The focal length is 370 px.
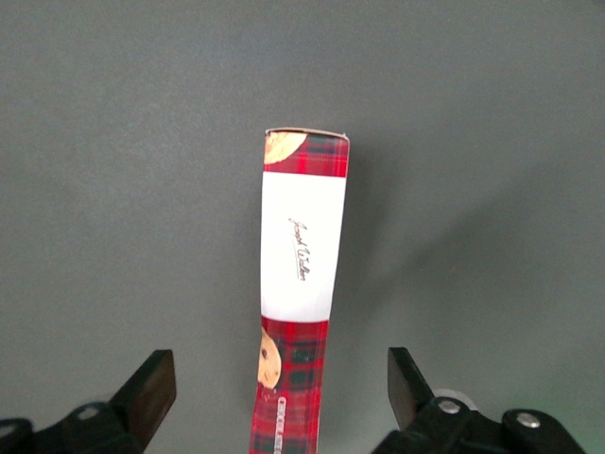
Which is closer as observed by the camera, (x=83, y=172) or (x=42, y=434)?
(x=42, y=434)

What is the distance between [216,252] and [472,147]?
19.4cm

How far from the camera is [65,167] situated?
25.5 centimetres

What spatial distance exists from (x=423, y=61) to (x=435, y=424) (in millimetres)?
221

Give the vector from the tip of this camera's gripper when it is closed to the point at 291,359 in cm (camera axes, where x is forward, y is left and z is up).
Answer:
(2.1, -0.5, -1.2)

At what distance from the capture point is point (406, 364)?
0.420 ft

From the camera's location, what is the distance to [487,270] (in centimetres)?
26.9

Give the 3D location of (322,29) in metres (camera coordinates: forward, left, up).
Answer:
(0.235, -0.011, 0.130)

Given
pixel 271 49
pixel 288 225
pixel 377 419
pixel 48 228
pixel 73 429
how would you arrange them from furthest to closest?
pixel 377 419, pixel 48 228, pixel 271 49, pixel 288 225, pixel 73 429

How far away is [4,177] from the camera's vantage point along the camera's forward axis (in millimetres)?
257

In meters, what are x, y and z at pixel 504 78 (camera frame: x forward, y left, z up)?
(0.241, -0.132, 0.101)

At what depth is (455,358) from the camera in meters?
0.285

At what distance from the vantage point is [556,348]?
0.283 meters

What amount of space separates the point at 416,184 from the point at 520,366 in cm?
16.9

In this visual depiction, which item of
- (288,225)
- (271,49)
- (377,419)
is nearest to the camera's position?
(288,225)

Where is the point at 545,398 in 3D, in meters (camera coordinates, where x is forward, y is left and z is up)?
(0.292, -0.193, -0.134)

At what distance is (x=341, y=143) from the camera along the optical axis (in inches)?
6.70

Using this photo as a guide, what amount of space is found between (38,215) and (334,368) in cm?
24.7

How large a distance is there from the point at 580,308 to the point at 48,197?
0.400m

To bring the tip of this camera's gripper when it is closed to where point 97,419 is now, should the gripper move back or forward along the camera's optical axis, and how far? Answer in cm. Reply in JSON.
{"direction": "back", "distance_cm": 6.3}

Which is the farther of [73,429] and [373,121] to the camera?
[373,121]

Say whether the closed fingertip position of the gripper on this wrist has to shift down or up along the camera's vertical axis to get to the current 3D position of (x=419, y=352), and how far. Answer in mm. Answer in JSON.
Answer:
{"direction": "down", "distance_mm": 41}

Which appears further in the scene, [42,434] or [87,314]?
[87,314]

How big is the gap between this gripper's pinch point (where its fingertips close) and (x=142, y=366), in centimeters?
5.7

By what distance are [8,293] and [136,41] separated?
20.9 centimetres

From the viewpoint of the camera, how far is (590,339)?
0.281 meters

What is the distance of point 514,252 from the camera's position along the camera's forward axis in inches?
10.48
